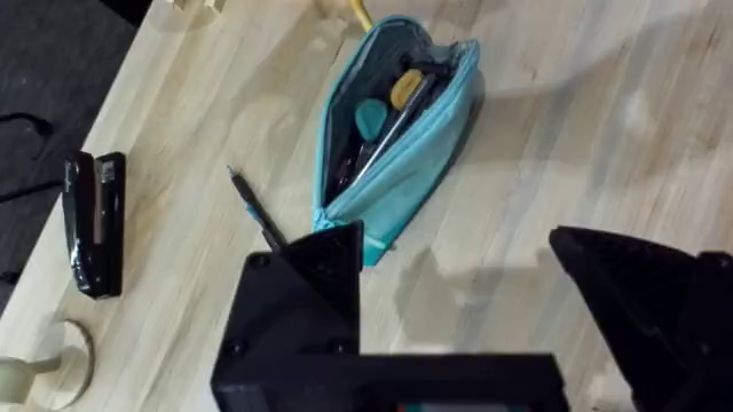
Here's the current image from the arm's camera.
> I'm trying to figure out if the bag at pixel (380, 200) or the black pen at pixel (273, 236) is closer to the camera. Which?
The bag, I think.
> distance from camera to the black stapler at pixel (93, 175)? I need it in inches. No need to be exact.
The black stapler at pixel (93, 175) sits about 20 inches away.
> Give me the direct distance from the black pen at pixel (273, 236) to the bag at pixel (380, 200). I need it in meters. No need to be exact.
That's roughly 0.15 meters.
